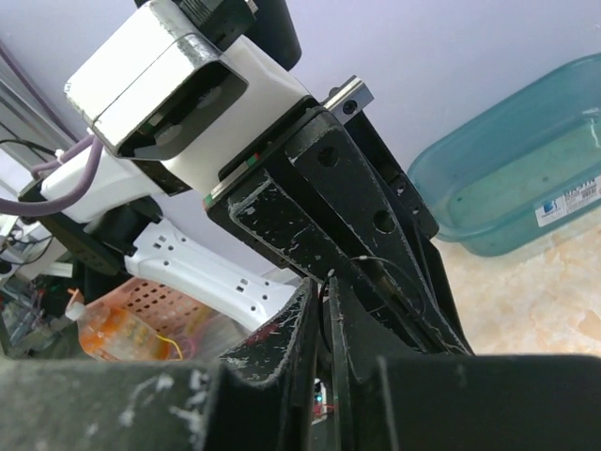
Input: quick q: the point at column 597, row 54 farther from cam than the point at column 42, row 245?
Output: no
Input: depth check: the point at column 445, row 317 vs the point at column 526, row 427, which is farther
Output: the point at column 445, row 317
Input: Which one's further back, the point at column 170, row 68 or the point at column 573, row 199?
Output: the point at column 573, row 199
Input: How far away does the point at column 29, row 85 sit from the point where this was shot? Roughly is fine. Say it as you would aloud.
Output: twenty-five inches
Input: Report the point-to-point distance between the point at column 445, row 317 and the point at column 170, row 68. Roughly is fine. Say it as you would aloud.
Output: six inches
